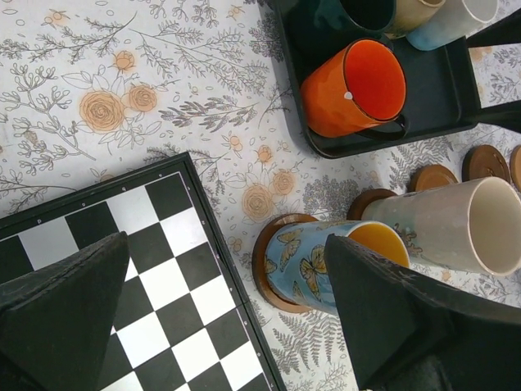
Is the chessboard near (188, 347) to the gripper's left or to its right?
Left.
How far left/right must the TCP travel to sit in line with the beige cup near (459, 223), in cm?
Right by 20.4 cm.
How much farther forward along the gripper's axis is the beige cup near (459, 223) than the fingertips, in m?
About 0.104 m.
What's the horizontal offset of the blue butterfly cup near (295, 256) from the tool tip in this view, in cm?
Right by 5.8 cm.
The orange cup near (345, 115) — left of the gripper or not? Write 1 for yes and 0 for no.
0
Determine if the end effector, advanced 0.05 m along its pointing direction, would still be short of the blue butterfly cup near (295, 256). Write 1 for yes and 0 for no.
1
